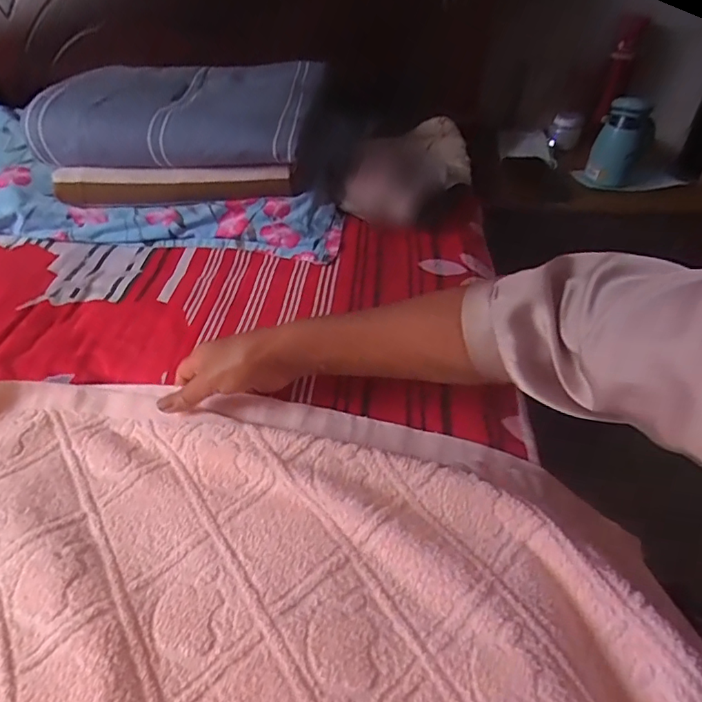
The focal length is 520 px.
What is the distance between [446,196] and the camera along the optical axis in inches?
33.55

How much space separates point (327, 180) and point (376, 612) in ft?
1.971

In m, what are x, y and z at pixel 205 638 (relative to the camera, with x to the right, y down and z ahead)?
(-0.096, 0.188, 0.339)

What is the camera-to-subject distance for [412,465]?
0.418 m

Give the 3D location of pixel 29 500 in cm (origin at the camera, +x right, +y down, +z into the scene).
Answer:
(-26.1, 12.2, 42.0)

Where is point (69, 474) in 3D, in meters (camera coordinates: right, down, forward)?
(-0.242, 0.107, 0.446)

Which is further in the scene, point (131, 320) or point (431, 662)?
point (131, 320)

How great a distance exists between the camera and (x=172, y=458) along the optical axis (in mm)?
453

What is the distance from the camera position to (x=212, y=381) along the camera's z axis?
0.445 m

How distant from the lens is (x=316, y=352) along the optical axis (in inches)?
17.07

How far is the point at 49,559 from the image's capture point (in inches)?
14.89

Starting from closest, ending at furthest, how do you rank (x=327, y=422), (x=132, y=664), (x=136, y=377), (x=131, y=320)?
(x=132, y=664)
(x=327, y=422)
(x=136, y=377)
(x=131, y=320)

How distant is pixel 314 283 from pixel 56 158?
0.409m

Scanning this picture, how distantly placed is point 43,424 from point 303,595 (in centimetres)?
30.0

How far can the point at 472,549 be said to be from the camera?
392mm

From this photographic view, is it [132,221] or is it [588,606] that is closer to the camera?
[588,606]

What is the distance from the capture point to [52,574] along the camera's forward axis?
36.9 cm

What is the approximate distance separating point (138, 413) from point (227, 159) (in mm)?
374

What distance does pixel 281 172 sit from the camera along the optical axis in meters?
0.694

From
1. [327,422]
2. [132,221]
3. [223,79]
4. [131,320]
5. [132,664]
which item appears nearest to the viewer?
[132,664]

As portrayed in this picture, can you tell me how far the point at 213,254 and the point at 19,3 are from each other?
672 mm

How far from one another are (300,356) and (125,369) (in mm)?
228

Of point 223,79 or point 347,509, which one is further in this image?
point 223,79
